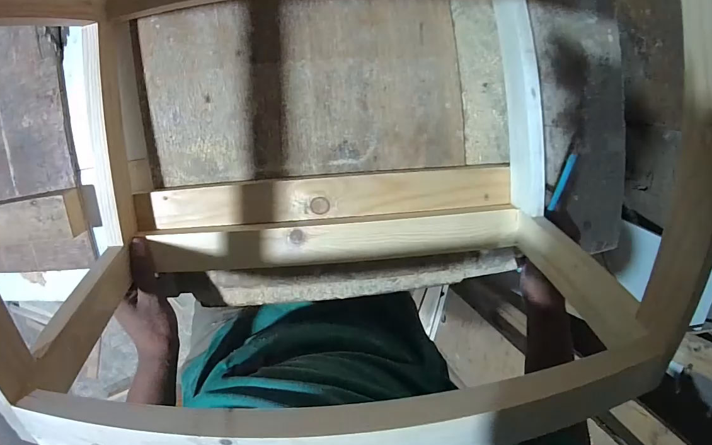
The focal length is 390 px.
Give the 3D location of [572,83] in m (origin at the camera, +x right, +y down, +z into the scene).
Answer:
(0.265, -0.157, 0.396)

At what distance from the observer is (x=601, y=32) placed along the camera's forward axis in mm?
378

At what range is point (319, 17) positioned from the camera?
33.7cm

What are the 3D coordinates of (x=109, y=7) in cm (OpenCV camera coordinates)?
(-22.9, -21.2, 28.3)

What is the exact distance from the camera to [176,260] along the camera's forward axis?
1.151 ft

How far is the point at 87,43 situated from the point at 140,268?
223 mm

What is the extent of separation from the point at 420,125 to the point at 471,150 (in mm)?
64

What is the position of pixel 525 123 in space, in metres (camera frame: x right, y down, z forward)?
(0.167, -0.092, 0.346)

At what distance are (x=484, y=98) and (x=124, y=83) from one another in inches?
14.57

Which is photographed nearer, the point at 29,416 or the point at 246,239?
the point at 29,416

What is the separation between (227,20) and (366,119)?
0.545 ft

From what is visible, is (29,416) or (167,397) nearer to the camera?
(29,416)

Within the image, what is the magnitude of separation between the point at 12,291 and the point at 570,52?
29.60 inches

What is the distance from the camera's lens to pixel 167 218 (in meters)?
0.355

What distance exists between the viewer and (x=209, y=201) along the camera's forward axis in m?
0.359

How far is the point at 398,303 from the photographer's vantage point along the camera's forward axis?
519 mm

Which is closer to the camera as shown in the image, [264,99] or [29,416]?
[29,416]

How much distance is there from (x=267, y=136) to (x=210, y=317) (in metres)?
0.337

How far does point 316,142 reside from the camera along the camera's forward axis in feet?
1.224

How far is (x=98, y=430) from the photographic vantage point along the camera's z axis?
0.144m

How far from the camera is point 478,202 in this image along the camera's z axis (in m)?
0.396
